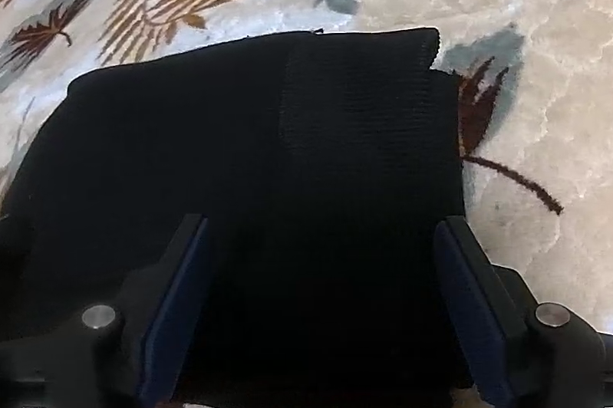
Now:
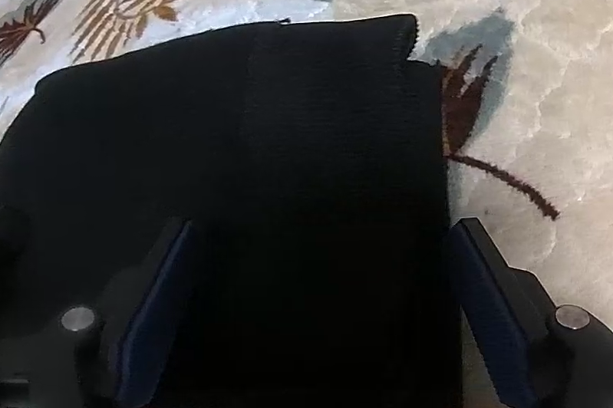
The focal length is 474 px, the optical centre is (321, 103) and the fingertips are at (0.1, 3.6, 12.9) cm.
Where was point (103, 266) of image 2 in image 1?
[125, 263]
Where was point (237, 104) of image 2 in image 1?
[273, 106]
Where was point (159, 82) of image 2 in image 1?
[191, 86]
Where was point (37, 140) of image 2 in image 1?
[66, 139]
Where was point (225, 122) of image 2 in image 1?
[261, 122]
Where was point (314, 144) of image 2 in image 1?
[344, 142]
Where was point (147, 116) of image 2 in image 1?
[186, 116]
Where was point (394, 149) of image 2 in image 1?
[416, 147]
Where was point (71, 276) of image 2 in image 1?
[91, 272]
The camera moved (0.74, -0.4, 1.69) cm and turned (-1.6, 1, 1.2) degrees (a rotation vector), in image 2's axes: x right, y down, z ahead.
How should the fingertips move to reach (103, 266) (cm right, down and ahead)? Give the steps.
Same point in image 1: (125, 263)
Lens distortion: too large to triangulate
Depth ≈ 14.2 cm
Right of the camera ≈ -7.4 cm
Down from the camera ≈ 5.5 cm
From the fingertips = (right, down, depth) - fingertips = (-7.4, 5.5, 14.2) - (0.1, 3.6, 12.9) = (-7.5, 1.9, 1.3) cm
Between the fingers? no
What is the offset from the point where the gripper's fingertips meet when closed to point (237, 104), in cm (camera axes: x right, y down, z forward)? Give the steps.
Same point in image 1: (273, 106)
Lens distortion: small
Corrected for the turn = (273, 106) rotated by (1.6, -1, -1.2) degrees = (265, 94)
Disparity in x = 265 - 237 = 28 px
Pixels from centre = 265 - 321 = -56 px
Depth = (focal length * move right - pixels from centre * move ahead) / disparity = (474 * 0.74 - (-56) * 1.69) / 28 = (350.76 - (-94.64)) / 28 = 445.4 / 28 = 15.9 cm
Right of the camera = (x - centre x) * depth / focal length = (237 - 321) * 15.9 / 474 = -2.8 cm
Down from the camera = (y - centre y) * depth / focal length = (104 - 103) * 15.9 / 474 = 0.0 cm
From the fingertips = (right, down, depth) - fingertips = (-2.8, 0.0, 15.9) - (0.1, 3.6, 12.9) = (-2.9, -3.6, 3.0) cm
Between the fingers? no
